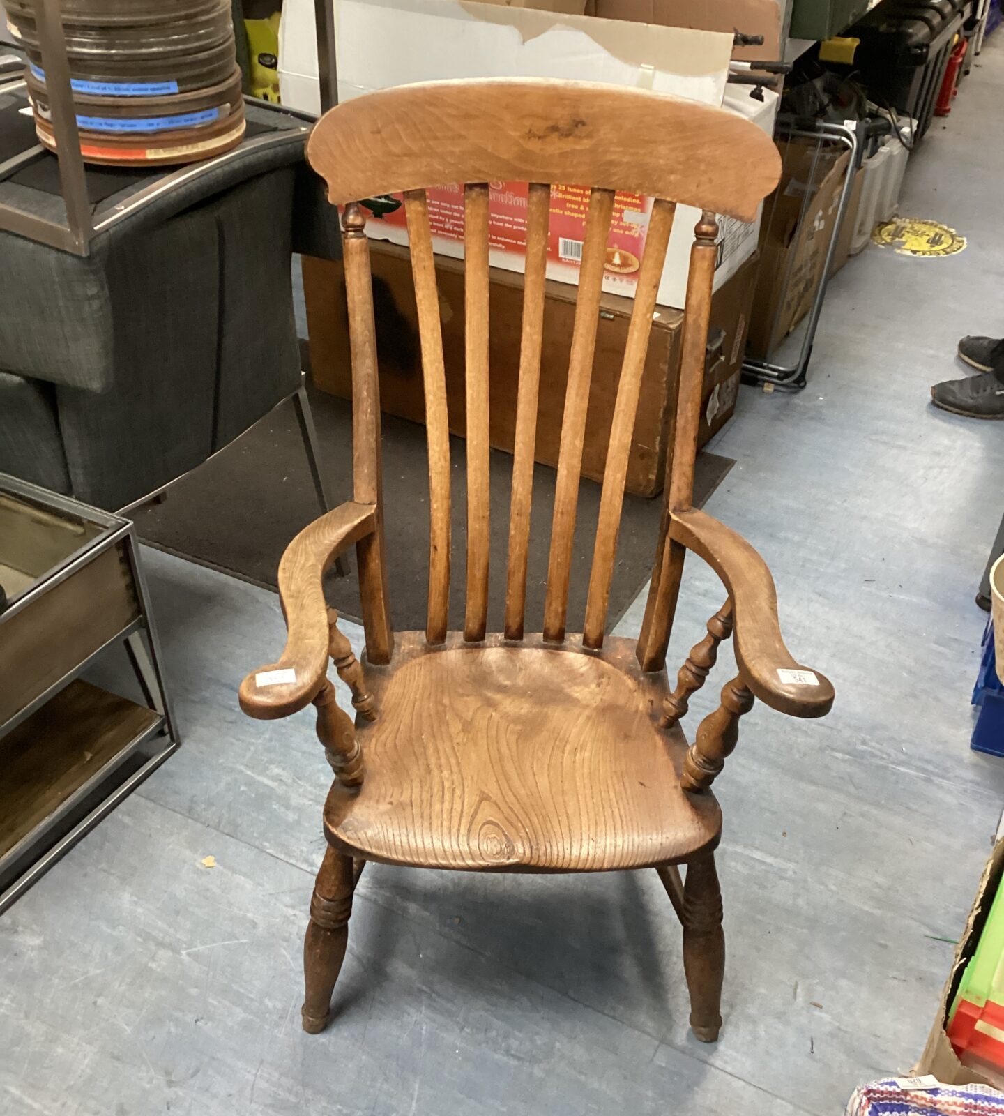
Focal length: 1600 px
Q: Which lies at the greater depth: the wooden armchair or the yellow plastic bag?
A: the yellow plastic bag
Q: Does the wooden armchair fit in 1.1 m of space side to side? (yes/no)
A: yes
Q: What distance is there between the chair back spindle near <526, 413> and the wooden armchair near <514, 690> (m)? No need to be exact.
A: about 0.3 m
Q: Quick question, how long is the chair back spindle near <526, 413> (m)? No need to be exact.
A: about 0.5 m
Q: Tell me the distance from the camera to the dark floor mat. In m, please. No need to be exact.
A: about 2.8 m
